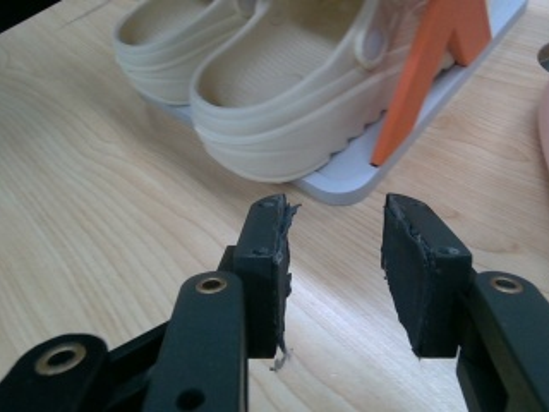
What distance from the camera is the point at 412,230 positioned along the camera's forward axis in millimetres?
83

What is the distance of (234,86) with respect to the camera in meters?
0.231

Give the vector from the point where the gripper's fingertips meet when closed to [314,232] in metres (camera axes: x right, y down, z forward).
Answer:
(0.005, 0.009, 0.103)

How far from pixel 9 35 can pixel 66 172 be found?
29.7 cm

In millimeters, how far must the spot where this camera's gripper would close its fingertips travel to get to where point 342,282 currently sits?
90

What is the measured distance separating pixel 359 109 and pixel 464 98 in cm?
9.0

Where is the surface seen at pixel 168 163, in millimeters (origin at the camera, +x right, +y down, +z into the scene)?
(-75, -30, 277)

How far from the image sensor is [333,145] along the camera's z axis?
216 millimetres

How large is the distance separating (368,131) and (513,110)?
98 millimetres

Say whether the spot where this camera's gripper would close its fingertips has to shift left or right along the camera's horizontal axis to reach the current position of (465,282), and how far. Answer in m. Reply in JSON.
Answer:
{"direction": "right", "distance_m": 0.020}

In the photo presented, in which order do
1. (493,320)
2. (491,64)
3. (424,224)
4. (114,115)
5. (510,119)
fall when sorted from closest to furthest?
(493,320)
(424,224)
(510,119)
(491,64)
(114,115)

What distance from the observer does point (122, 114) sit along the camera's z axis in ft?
1.070

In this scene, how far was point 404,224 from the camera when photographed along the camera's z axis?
0.088m

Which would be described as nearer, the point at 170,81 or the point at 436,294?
the point at 436,294

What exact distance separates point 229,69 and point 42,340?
0.188 meters

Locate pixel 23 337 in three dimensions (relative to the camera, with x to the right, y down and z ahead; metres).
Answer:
(-0.141, 0.074, 0.222)

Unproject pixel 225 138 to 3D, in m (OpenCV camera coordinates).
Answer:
(-0.025, -0.036, 0.200)

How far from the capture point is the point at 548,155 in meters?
0.192

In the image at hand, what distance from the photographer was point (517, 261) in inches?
6.92

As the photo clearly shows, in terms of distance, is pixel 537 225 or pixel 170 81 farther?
pixel 170 81

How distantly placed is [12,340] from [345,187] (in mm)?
207

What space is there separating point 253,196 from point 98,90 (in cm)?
21.4

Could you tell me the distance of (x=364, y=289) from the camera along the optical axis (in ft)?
0.616

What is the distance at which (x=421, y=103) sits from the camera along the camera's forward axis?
0.213 metres

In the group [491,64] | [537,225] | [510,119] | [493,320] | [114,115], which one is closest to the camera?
[493,320]

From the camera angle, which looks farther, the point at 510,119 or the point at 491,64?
the point at 491,64

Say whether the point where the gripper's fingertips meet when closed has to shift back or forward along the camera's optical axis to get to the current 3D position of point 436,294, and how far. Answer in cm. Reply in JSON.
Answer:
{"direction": "back", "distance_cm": 3.8}
